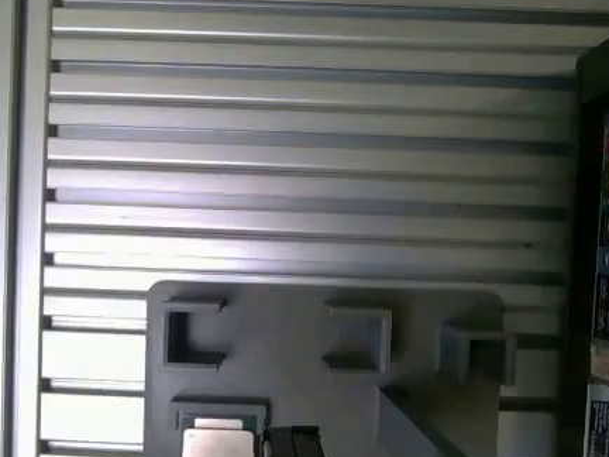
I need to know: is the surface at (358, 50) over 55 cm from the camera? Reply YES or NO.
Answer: NO.
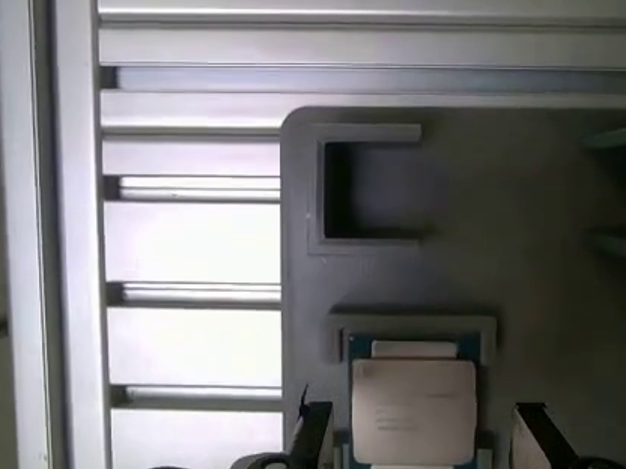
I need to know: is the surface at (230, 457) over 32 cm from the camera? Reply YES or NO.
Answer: NO.
